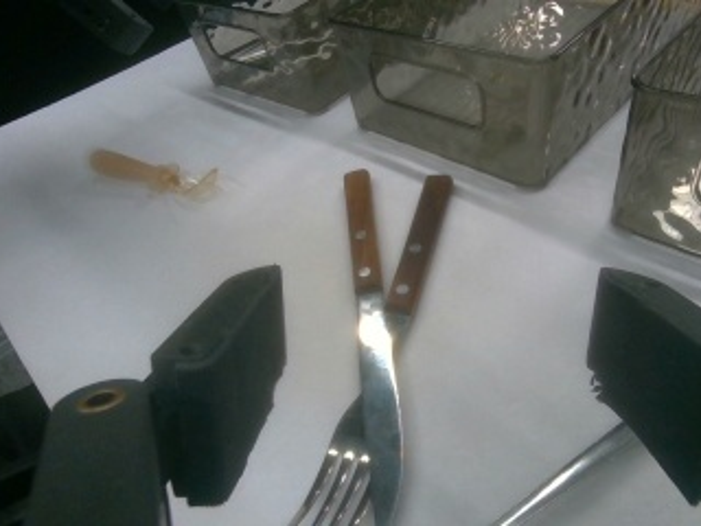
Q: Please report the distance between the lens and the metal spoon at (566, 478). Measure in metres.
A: Roughly 0.15 metres.
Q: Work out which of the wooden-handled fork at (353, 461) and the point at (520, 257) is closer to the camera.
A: The wooden-handled fork at (353, 461).
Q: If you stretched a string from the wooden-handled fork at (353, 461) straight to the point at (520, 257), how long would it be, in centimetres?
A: Roughly 13 centimetres.
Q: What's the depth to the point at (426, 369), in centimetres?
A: Roughly 20 centimetres.
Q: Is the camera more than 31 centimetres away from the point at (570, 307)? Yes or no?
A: No.
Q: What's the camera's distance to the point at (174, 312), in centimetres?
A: Roughly 26 centimetres.
